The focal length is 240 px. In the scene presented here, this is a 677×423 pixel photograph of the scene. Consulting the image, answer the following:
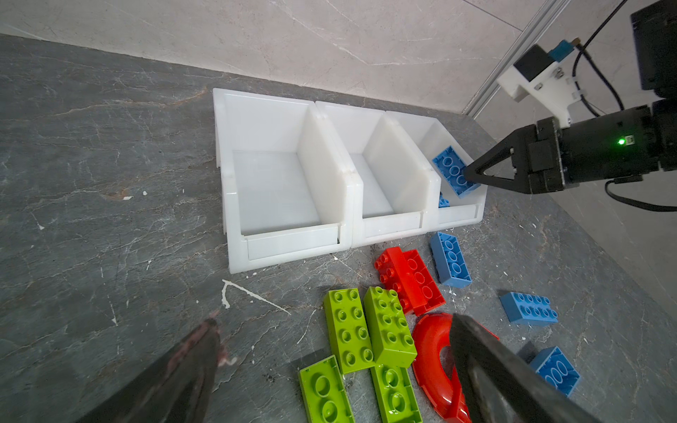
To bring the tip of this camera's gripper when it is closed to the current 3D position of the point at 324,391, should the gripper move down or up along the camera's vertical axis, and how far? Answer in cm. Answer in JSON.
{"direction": "down", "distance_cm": 8.9}

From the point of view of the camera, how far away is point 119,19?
35.6 cm

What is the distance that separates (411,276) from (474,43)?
65.3cm

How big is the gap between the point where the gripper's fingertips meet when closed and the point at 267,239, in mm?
134

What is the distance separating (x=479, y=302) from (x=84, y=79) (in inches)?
22.89

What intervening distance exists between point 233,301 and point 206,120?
0.818ft

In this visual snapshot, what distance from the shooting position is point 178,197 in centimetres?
25.4

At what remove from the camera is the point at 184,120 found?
0.324m

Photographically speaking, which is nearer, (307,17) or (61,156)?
(61,156)

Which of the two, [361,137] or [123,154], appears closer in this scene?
[123,154]

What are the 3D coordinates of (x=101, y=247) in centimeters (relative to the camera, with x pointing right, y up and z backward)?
(-20.3, -3.7, -20.2)

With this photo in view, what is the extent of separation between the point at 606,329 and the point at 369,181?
0.421m

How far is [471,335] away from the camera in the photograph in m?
0.080

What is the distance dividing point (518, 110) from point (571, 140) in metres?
0.598

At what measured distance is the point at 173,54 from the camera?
410 mm

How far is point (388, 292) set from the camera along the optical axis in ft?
0.806

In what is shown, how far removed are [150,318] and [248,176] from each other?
0.544 ft

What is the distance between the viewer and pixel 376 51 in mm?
538

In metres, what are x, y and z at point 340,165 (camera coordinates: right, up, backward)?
(0.002, 0.036, -0.251)

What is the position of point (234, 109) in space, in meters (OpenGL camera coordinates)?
(-0.120, 0.098, -0.272)

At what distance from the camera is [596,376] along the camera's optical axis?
30.2 centimetres

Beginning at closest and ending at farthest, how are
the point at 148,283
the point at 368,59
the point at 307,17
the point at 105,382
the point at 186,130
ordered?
the point at 105,382
the point at 148,283
the point at 186,130
the point at 307,17
the point at 368,59

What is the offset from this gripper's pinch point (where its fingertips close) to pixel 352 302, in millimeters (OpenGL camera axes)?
(14, -41, -135)

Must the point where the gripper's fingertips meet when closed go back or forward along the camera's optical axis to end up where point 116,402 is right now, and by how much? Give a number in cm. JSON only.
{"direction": "back", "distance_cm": 3.3}

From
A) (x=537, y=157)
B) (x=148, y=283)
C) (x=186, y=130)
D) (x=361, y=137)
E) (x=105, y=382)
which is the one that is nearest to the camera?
(x=105, y=382)

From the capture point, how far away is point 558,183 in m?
0.220
